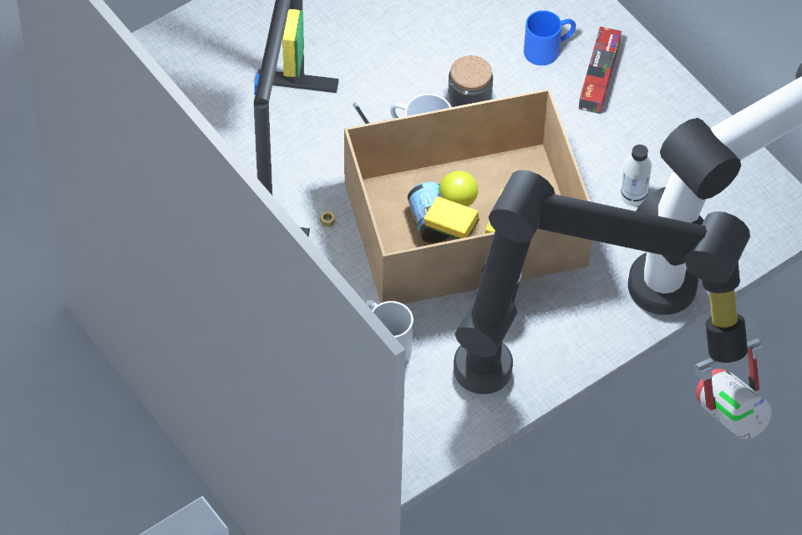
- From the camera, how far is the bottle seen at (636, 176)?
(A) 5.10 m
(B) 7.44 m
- (A)
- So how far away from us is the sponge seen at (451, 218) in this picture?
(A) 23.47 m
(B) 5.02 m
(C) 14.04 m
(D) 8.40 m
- (B)
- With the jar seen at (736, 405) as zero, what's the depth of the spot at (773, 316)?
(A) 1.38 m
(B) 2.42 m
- (A)
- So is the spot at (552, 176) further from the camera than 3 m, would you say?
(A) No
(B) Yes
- (B)
